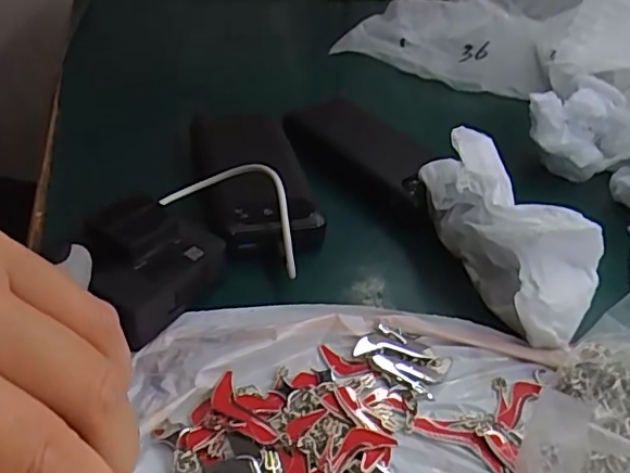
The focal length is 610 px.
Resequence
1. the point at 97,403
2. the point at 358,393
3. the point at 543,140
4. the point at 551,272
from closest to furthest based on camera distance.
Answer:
1. the point at 97,403
2. the point at 358,393
3. the point at 551,272
4. the point at 543,140

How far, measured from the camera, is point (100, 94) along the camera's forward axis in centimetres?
83.1

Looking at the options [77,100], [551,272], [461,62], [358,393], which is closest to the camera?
[358,393]

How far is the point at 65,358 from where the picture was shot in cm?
13.5

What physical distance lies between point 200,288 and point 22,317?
0.221 m

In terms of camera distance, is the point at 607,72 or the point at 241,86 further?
the point at 241,86

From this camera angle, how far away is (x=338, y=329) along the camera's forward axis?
0.353 metres

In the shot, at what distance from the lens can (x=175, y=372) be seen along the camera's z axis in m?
0.311

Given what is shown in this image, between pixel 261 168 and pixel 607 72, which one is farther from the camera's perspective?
pixel 607 72

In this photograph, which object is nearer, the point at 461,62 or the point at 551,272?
the point at 551,272

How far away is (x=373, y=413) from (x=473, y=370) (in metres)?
0.071

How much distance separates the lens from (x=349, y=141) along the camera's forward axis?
1.690 ft

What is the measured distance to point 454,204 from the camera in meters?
0.403

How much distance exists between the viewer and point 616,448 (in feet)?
0.844

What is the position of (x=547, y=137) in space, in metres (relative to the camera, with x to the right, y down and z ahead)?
(0.182, -0.078, 0.475)

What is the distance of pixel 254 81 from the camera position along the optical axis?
2.928ft

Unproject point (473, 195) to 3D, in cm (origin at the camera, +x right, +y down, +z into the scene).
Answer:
(10.3, -2.7, 39.8)

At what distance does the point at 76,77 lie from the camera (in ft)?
2.618

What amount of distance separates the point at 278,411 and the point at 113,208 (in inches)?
5.81

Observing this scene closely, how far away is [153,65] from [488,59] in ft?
1.443

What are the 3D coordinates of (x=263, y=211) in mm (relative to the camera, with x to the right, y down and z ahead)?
(-34, -17, 405)

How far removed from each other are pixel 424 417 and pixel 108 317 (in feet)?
0.691
